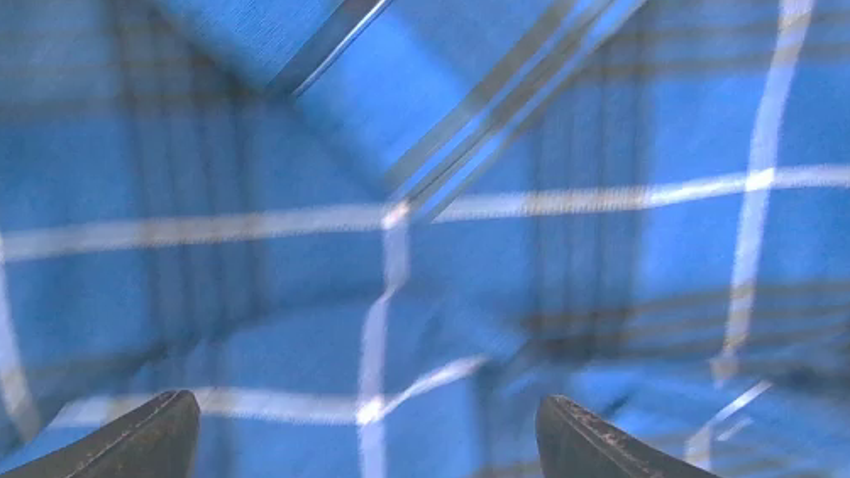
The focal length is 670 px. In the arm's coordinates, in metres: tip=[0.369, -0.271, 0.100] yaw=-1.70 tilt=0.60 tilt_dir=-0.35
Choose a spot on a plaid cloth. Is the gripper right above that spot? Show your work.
Plaid cloth: at (168, 160)
Spot straight below the gripper: (334, 323)
Gap right in the picture: about -0.049 m
Gap up in the picture: about 0.051 m
Picture right, in the arm's axes = (cos(yaw), sin(yaw)) = (cos(-1.70), sin(-1.70)) = (-0.129, -0.992)
Picture up, in the arm's axes = (-sin(yaw), cos(yaw)) = (0.992, -0.129)
Move = gap right * picture right + gap up * picture up = -0.049 * (-0.129, -0.992) + 0.051 * (0.992, -0.129) = (0.057, 0.042) m
Target = tip + move = (0.369, -0.271) + (0.057, 0.042) = (0.426, -0.229) m
Length of the move = sqrt(0.057^2 + 0.042^2) = 0.071 m
Lined up (within 0.02 m)? 0.071 >= 0.02, so no
